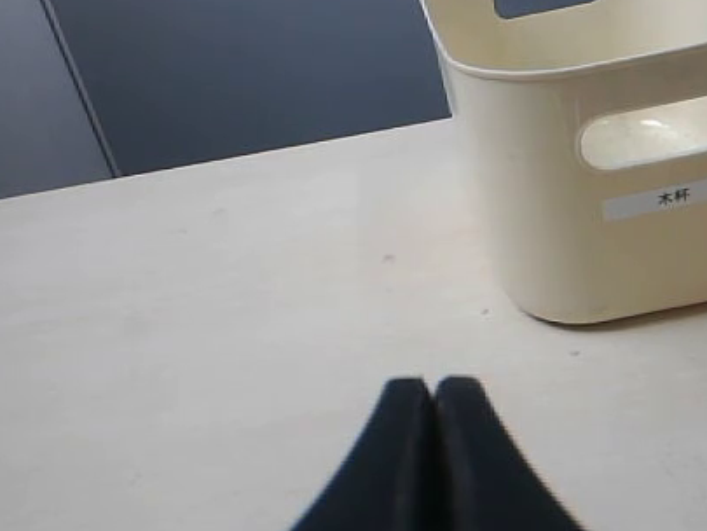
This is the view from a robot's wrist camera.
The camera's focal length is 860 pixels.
point (578, 32) rearward offset from point (88, 477) (m) ... 0.16
point (367, 7) observed depth (m) ... 1.02
more distant: point (381, 98) or point (528, 238) ... point (381, 98)
real distance point (88, 477) to point (446, 310) (m) ... 0.20
point (367, 7) → point (528, 238) length (m) ... 0.66
point (446, 310) z-depth (m) ... 0.49
point (454, 348) depth (m) ... 0.46
